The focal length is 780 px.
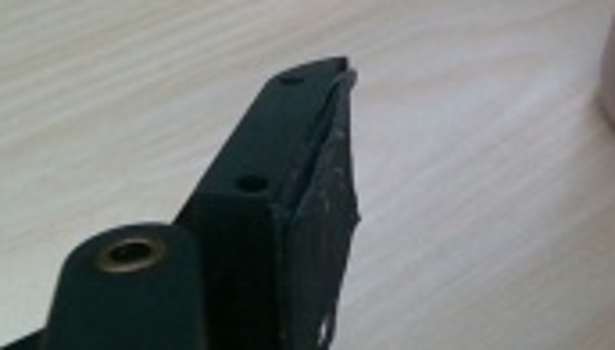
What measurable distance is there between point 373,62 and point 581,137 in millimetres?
67

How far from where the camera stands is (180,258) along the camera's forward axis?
0.07 meters

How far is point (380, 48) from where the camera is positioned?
241 millimetres

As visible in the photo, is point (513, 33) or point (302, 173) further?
point (513, 33)

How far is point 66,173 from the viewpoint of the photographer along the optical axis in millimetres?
232

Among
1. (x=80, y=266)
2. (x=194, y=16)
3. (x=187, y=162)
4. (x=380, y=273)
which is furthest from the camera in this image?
(x=194, y=16)

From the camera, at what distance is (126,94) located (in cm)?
24.3

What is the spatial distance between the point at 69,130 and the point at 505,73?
0.422 feet

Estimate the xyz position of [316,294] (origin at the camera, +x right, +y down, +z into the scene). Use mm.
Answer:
(1, 13, 88)

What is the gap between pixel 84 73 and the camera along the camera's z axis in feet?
0.82

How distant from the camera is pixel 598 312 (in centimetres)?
19.4

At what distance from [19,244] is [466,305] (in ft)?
0.39

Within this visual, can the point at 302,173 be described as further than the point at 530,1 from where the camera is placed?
No

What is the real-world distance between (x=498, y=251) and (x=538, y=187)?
23mm

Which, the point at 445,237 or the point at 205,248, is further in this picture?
the point at 445,237

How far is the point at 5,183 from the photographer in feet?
0.76

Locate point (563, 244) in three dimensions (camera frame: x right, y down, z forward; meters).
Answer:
(0.069, 0.019, 0.203)

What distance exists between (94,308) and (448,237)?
151mm

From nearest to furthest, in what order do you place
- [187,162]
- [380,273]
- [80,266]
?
[80,266] → [380,273] → [187,162]

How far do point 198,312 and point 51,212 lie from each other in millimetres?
171

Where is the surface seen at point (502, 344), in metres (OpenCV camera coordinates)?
(0.049, 0.042, 0.193)

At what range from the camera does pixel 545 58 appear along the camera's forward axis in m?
0.23

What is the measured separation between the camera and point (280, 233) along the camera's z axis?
0.08 m
